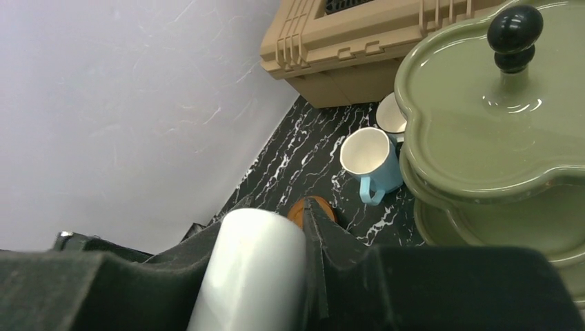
end effector advance needed to reach the blue mug at pixel (x=368, y=158) = 0.219 m
the blue mug at pixel (x=368, y=158) lateral displacement from the gripper axis = Right by 0.125 m
